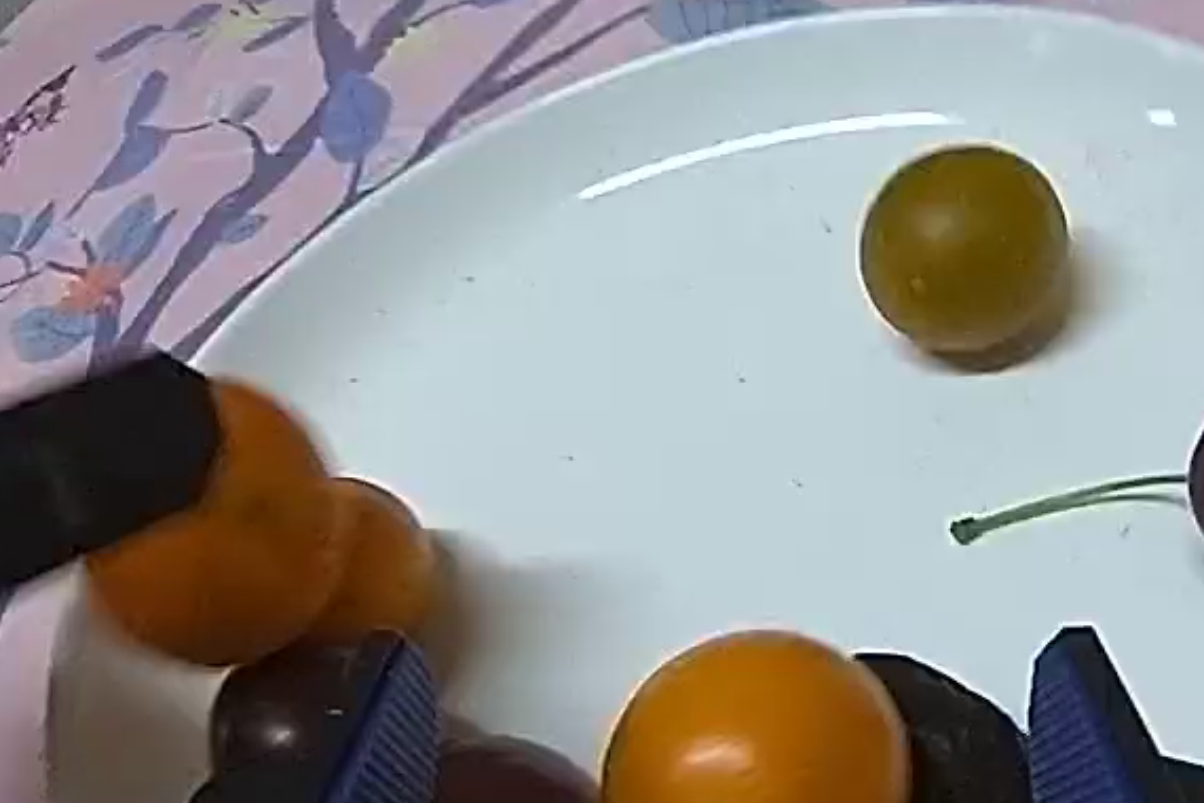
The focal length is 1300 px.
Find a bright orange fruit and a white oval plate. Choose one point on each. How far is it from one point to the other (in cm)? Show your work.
Bright orange fruit: at (757, 772), depth ≈ 13.6 cm
White oval plate: at (605, 343), depth ≈ 28.0 cm
Offset in the image plane ≈ 5.5 cm
Depth offset = 28.0 − 13.6 = 14.4 cm
Straight-line distance = √(offset in the image plane² + depth offset²) = √(5.5² + 14.4²) = 15.4 cm
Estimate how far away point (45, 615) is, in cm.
27.6
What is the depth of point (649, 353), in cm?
27.4
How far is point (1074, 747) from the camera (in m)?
0.100
